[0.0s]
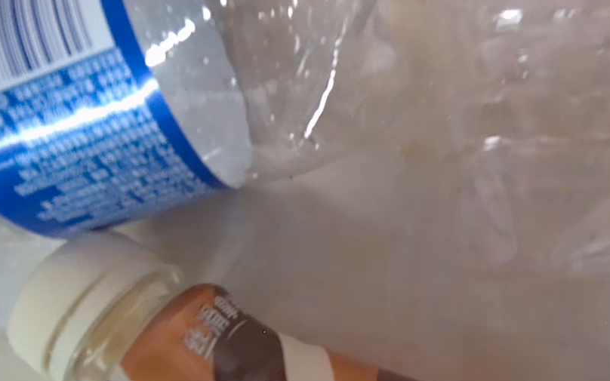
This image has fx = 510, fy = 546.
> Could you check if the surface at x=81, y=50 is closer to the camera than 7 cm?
No
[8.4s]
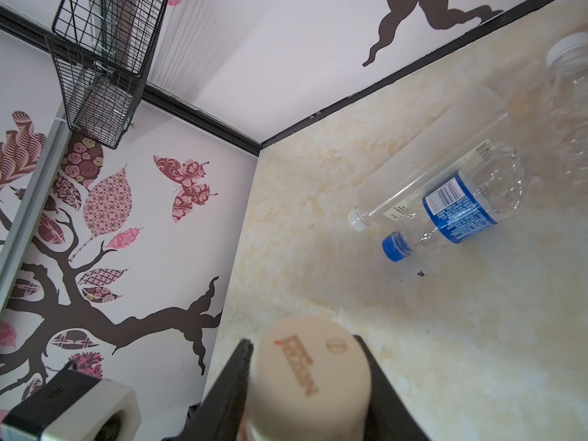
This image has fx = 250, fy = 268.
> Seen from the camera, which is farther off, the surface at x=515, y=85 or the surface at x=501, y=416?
It's the surface at x=515, y=85.
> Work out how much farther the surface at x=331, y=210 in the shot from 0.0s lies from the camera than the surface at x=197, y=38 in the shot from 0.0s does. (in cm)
About 4.5 cm further away.
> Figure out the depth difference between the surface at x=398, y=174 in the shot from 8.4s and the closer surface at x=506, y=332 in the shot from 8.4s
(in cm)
The surface at x=398, y=174 in the shot from 8.4s sits 6.4 cm further back.
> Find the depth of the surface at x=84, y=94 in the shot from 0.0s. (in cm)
The camera is 10.1 cm from the surface at x=84, y=94 in the shot from 0.0s.
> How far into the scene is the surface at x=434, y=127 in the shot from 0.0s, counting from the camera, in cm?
Close to 14.2 cm.
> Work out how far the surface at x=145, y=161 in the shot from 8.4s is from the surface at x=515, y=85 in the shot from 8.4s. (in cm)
My estimate is 74.4 cm.
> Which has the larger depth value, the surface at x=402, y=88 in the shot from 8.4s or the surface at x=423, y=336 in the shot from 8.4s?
Probably the surface at x=402, y=88 in the shot from 8.4s.
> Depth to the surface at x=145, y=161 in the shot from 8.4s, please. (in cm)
Maybe 65.1 cm.
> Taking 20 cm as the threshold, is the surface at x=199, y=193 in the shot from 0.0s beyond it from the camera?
No
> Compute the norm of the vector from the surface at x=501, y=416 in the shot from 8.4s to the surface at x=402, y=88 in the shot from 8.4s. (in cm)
approx 39.6 cm
